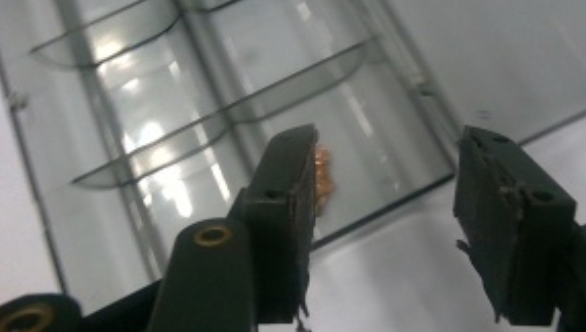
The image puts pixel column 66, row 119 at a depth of 19.6 cm.
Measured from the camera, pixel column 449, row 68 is 18.3 cm away.
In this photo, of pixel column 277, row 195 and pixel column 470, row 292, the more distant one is pixel column 470, row 292.
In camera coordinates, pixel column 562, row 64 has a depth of 17.6 cm.
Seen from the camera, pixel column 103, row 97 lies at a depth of 20.3 cm.
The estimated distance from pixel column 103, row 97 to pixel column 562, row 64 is 19.9 cm.
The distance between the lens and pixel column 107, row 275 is 17.6 cm.
